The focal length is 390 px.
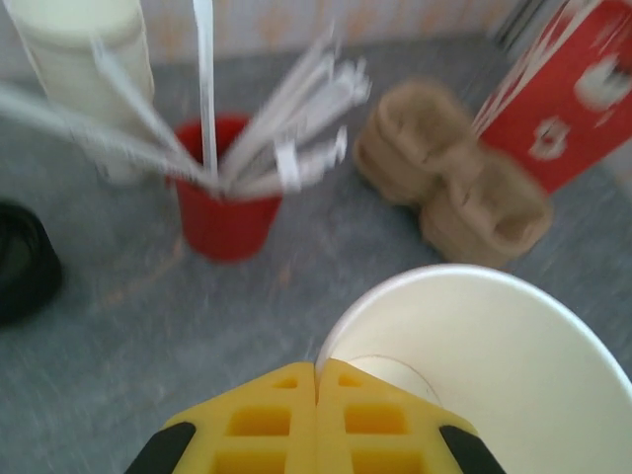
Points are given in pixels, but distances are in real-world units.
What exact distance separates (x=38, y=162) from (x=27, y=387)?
0.760 feet

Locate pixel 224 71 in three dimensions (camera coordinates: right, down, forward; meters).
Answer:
(-0.119, -0.229, 0.533)

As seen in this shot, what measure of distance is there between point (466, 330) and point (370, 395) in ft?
0.210

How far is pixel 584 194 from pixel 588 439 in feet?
1.916

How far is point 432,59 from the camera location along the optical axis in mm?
649

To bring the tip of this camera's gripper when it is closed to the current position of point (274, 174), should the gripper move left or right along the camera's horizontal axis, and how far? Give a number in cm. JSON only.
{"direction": "left", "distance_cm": 2.5}

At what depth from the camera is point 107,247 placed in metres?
0.382

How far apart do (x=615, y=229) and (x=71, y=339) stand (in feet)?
2.247

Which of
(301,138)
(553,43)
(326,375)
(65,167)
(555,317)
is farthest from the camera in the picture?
(65,167)

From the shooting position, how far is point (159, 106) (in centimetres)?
48.0

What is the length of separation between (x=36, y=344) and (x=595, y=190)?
0.728 m

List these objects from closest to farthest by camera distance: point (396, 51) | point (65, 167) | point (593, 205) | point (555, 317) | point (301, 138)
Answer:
point (555, 317) < point (301, 138) < point (65, 167) < point (593, 205) < point (396, 51)

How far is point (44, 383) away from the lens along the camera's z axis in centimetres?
31.8

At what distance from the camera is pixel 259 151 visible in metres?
0.342

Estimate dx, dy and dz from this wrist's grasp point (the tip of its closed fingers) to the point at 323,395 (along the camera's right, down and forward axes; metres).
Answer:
(0.001, -0.005, -0.020)

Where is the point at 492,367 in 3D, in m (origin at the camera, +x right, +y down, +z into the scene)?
(0.059, 0.043, 0.127)

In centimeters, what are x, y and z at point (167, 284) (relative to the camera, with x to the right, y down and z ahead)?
(-14.0, 4.6, 37.8)

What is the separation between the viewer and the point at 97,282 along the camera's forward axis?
364 millimetres

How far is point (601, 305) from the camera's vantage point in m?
0.478

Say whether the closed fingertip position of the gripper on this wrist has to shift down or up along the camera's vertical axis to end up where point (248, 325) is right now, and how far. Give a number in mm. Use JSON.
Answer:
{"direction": "down", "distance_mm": 50}

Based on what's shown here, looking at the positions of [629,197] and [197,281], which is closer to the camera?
[197,281]

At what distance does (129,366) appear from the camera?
33.7 centimetres

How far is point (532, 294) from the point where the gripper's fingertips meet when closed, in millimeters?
63

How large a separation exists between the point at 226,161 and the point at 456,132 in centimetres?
25.3

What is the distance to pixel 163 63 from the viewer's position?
1.693 feet

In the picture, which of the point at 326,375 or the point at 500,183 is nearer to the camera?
the point at 326,375

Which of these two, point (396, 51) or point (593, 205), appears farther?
point (396, 51)
